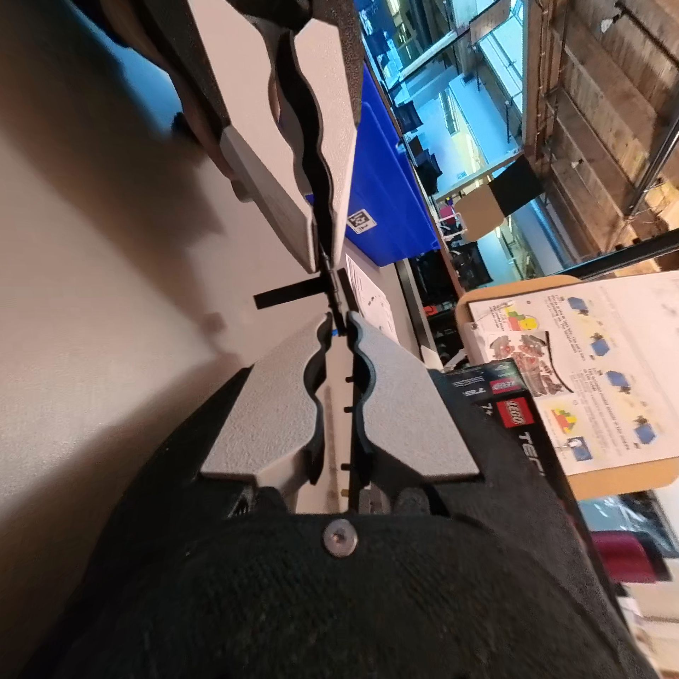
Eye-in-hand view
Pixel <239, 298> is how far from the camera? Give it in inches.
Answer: 7.3 in, roughly.
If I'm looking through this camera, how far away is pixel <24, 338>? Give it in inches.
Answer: That's 3.7 in.
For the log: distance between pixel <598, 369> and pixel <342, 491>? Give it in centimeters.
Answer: I'd say 47.3 cm.
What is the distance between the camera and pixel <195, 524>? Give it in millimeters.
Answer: Its depth is about 55 mm.
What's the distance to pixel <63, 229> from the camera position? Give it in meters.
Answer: Approximately 0.115 m.
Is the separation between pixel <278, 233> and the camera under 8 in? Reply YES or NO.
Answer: YES.
